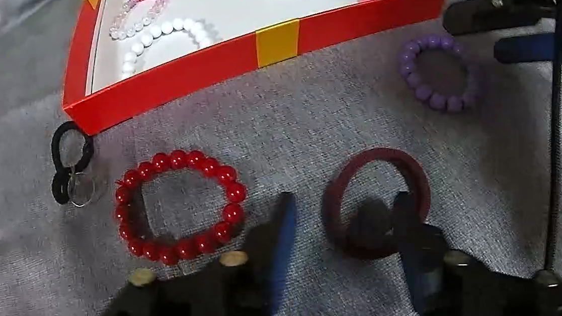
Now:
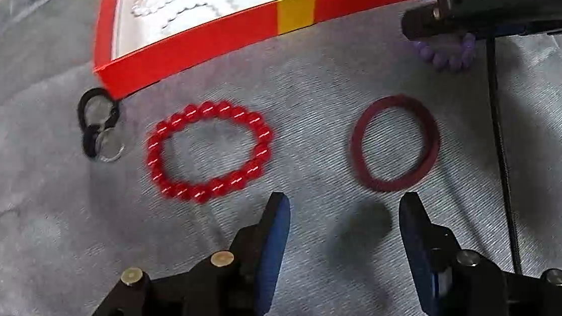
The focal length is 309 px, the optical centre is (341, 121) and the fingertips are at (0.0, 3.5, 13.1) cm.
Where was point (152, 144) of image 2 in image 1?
[121, 195]
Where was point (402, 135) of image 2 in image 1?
[388, 194]
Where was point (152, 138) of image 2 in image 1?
[121, 188]
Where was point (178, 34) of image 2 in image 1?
[152, 70]
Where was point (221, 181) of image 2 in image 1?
[189, 242]
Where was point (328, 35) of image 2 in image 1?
[314, 69]
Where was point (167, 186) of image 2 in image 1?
[136, 243]
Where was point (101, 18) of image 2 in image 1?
[74, 44]
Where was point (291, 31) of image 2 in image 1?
[273, 64]
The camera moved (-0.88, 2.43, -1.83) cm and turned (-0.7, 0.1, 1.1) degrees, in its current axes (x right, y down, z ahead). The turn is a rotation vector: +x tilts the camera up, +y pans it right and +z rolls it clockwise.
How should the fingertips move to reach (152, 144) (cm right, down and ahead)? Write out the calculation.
In image 1: (121, 195)
Lens distortion: too large to triangulate
Depth by eye ~ 13.6 cm
Right of the camera ~ -9.6 cm
Down from the camera ~ 1.2 cm
Offset = (right, down, depth) - fingertips = (-9.6, 1.2, 13.6) - (0.0, 3.5, 13.1) = (-9.6, -2.3, 0.5) cm
Between the fingers? no
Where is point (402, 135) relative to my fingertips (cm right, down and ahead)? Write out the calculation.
In image 1: (388, 194)
Lens distortion: small
With the camera's turn undone = (388, 194) rotated by (0.7, -0.1, -1.1) degrees = (389, 189)
Disparity in y = 189 - 135 = 54 px
Pixels from centre = 189 - 121 = 68 px
Depth = (focal length * move down - pixels from centre * move ahead) / disparity = (309 * 2.43 - 68 * (-1.83)) / 54 = (750.87 - (-124.44)) / 54 = 875.31 / 54 = 16.2 cm
Right of the camera = (x - centre x) * depth / focal length = (402 - 341) * 16.2 / 309 = 3.2 cm
Down from the camera = (y - centre y) * depth / focal length = (135 - 121) * 16.2 / 309 = 0.7 cm
Offset = (right, down, depth) - fingertips = (3.2, 0.7, 16.2) - (0.0, 3.5, 13.1) = (3.2, -2.8, 3.1) cm
Between the fingers? no
